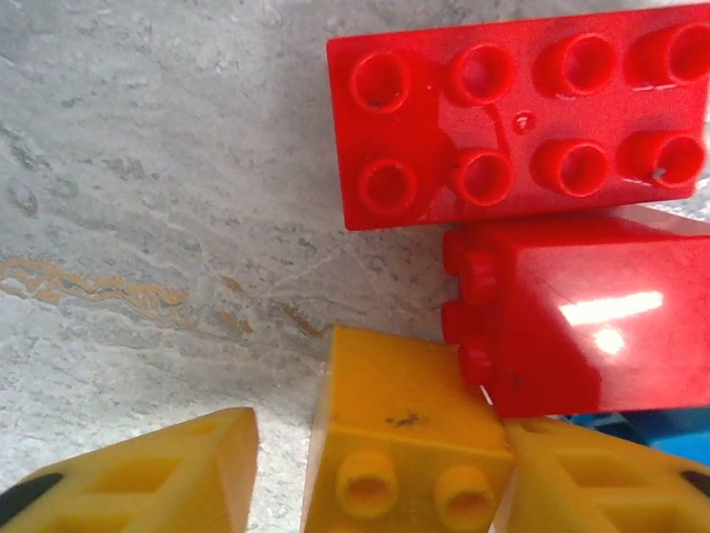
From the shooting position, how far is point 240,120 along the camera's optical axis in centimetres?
8.9

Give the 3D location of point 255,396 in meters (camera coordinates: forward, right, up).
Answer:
(0.109, -0.026, -0.032)

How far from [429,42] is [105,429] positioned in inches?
4.56

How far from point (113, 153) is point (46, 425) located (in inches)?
2.86

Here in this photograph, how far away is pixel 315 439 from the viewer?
0.086 m

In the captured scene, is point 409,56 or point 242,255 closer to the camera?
point 409,56

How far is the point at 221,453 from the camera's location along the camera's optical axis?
72 mm

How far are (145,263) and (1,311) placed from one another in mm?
37

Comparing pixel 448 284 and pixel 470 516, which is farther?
pixel 448 284

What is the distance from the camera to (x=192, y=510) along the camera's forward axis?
0.202 feet

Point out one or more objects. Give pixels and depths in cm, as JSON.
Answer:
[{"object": "orange-yellow lego", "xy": [405, 433], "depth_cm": 6.6}]

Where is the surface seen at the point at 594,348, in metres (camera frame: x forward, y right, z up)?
(0.070, 0.038, -0.013)

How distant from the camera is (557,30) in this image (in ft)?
0.220

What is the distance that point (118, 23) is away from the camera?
8.3 cm

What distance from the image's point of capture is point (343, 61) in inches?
2.70

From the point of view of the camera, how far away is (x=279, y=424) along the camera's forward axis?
11.1 centimetres

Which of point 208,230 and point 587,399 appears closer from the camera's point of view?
point 587,399
